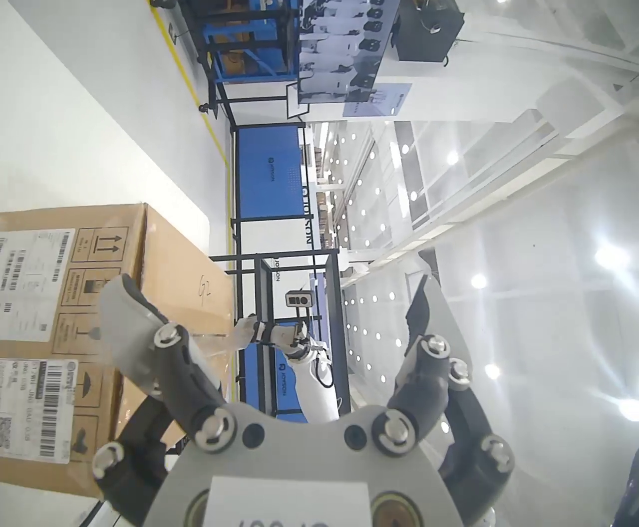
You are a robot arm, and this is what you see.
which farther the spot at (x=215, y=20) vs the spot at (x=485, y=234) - the spot at (x=485, y=234)
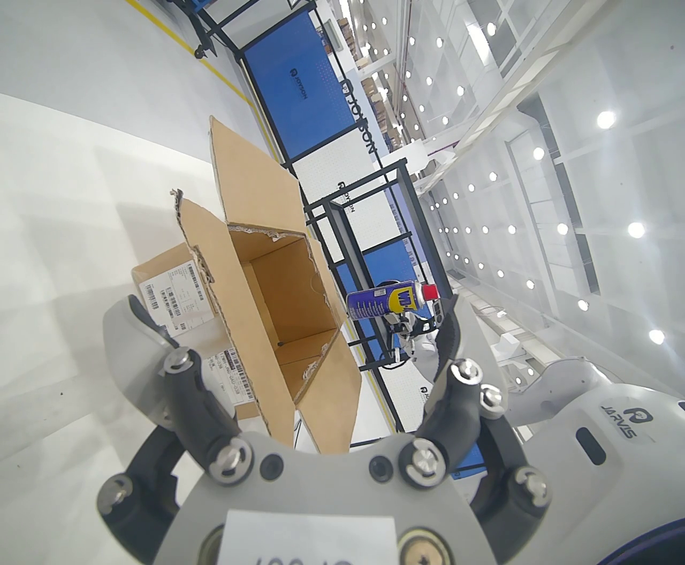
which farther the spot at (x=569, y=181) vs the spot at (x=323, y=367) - the spot at (x=569, y=181)
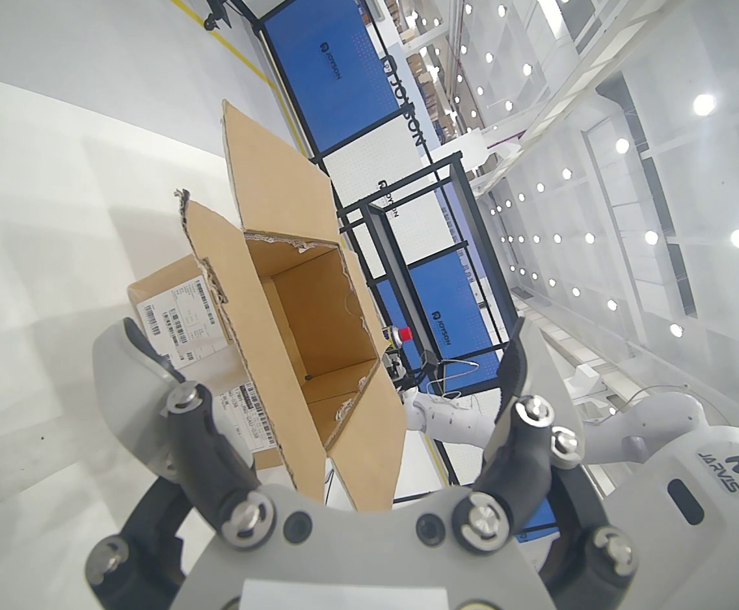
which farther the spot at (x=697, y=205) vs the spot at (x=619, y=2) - the spot at (x=697, y=205)
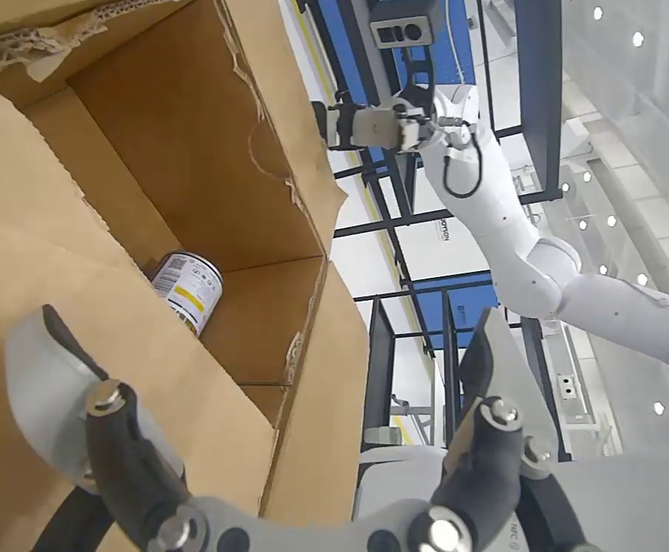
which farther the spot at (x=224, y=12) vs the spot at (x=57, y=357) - the spot at (x=224, y=12)
